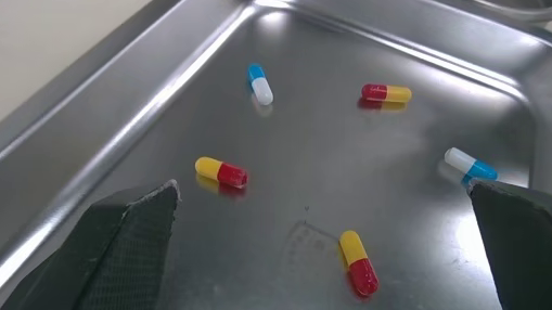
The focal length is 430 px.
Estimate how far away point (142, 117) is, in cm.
17.6
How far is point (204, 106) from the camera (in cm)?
18.5
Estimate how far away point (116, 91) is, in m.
0.168
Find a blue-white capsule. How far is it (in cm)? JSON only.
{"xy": [256, 75], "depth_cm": 19.5}
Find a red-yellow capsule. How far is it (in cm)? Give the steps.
Location: (364, 279)
Endpoints: (345, 232), (370, 294)
Size in pixels = sqrt((370 - 345)**2 + (294 - 232)**2) = 67 px
Physical size ~ 2.3 cm
Distance from the camera = focal length * physical size / size in pixels = 430 * 2.3 / 67 = 14.8 cm
